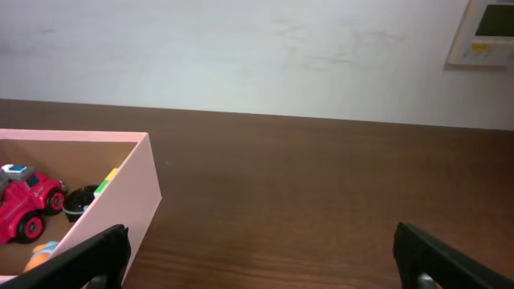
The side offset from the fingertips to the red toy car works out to 25.6 cm to the left.
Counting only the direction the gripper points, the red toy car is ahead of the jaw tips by 17.3 cm.
